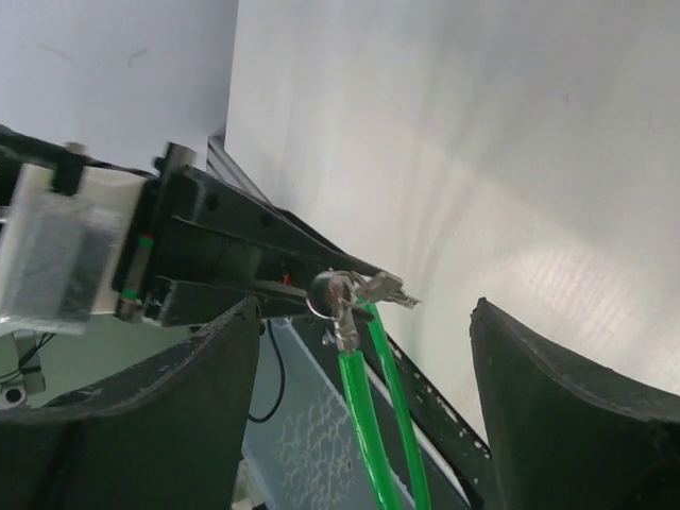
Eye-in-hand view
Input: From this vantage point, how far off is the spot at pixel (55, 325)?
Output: 5.7 inches
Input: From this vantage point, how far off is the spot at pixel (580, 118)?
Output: 10.4 inches
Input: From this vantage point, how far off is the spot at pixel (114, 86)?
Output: 26.9 inches
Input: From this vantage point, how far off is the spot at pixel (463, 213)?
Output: 13.8 inches
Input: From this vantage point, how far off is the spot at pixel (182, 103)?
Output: 29.3 inches
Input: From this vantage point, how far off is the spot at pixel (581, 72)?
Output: 10.2 inches
